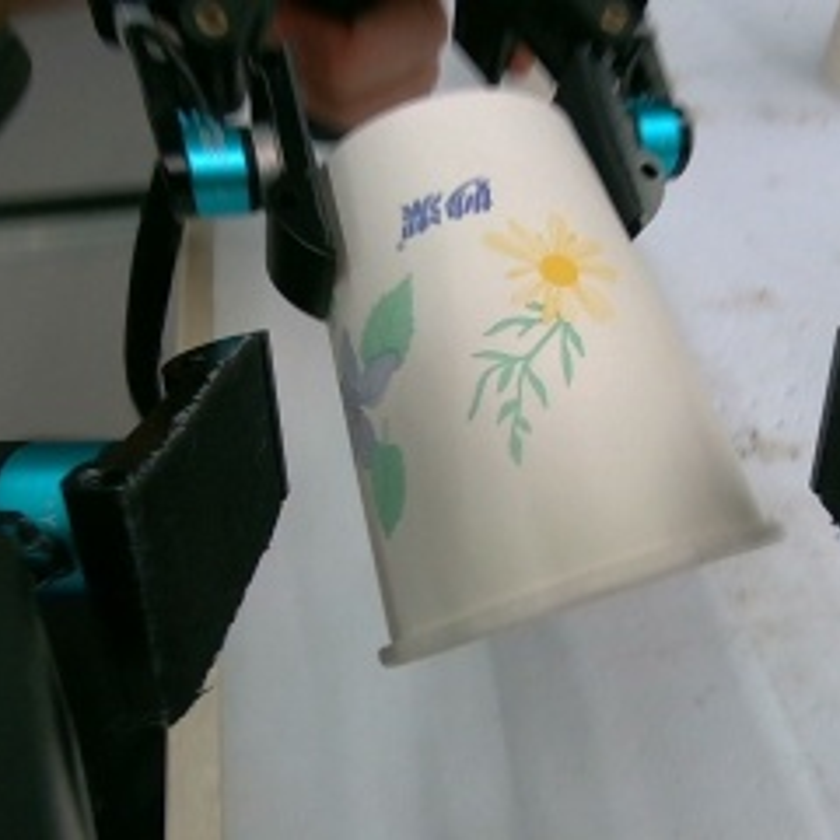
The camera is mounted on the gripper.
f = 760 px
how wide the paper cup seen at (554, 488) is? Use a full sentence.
Width-wise, the paper cup seen at (554, 488) comes in at 0.054 meters.

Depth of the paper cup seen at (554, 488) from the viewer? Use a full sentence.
In this image, the depth of the paper cup seen at (554, 488) is roughly 0.105 meters.

